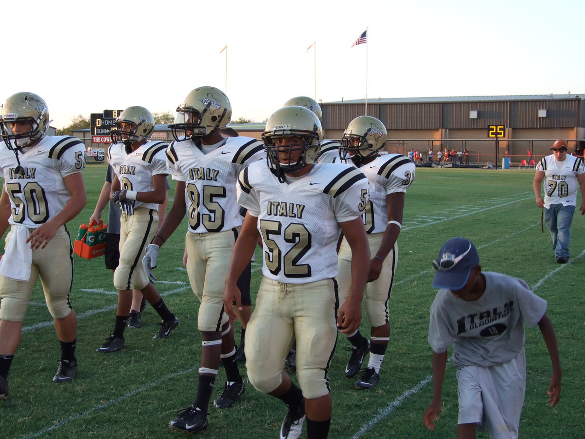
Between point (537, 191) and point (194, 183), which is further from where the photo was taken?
point (537, 191)

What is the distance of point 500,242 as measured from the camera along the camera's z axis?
9.93 metres

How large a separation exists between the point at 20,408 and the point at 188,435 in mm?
1101

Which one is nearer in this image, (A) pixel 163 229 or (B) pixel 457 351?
(B) pixel 457 351

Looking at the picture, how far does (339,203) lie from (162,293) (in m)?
4.03

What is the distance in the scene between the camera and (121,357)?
4.64 metres

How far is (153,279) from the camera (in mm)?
6941

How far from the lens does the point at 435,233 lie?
1088 cm

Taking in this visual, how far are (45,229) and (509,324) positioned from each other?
2855 mm

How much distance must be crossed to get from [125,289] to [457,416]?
272 cm

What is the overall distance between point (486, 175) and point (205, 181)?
26.6 metres

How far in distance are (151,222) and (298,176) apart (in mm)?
2347

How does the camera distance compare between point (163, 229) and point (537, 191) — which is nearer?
point (163, 229)

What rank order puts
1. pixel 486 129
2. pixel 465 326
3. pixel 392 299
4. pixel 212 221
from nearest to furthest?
pixel 465 326 → pixel 212 221 → pixel 392 299 → pixel 486 129

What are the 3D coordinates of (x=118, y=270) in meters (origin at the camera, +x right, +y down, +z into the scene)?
(-1.40, 0.41, 4.95)

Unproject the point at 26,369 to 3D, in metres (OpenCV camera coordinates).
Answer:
(-1.89, 1.06, 4.37)

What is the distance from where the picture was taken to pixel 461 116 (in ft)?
142

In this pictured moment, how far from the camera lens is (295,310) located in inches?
118

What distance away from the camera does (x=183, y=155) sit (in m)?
4.03

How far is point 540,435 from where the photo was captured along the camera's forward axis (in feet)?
11.2

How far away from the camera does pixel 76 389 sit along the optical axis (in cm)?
400

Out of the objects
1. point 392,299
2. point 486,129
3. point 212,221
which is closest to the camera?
point 212,221

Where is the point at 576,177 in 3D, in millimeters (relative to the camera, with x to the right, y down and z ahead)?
(3989, -585, 8648)
